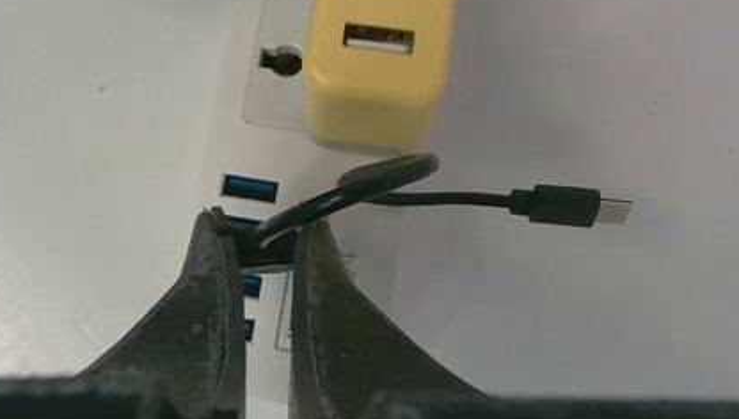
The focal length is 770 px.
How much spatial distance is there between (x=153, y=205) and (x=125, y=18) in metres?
0.055

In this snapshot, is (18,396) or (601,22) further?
(601,22)

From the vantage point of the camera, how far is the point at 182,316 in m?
0.094

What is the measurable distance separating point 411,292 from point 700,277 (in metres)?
0.074

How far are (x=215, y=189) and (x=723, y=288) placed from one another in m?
0.133

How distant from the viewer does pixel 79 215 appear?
0.655 ft

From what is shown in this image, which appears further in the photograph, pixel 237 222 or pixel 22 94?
pixel 22 94

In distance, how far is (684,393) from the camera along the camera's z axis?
0.205 metres

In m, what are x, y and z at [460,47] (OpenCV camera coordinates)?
(0.025, -0.045, 0.215)

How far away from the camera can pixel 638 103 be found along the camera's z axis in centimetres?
21.5

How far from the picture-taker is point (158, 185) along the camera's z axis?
0.203 m

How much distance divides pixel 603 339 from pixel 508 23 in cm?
8.8

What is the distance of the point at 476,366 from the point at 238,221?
0.076 meters

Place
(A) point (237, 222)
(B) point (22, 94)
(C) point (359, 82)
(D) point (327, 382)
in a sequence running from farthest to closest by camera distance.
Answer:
1. (B) point (22, 94)
2. (A) point (237, 222)
3. (C) point (359, 82)
4. (D) point (327, 382)

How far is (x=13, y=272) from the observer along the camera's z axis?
19.6 cm

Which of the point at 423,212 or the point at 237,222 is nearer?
the point at 237,222

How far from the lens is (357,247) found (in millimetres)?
200

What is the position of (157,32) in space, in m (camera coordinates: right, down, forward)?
(-0.060, -0.050, 0.209)

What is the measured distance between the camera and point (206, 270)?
0.368 feet

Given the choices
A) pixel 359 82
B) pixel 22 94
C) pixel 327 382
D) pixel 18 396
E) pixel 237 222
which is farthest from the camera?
pixel 22 94

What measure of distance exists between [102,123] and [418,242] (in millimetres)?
92

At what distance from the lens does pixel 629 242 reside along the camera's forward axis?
209 mm

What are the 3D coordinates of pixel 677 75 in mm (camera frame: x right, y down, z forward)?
(84, -37, 218)
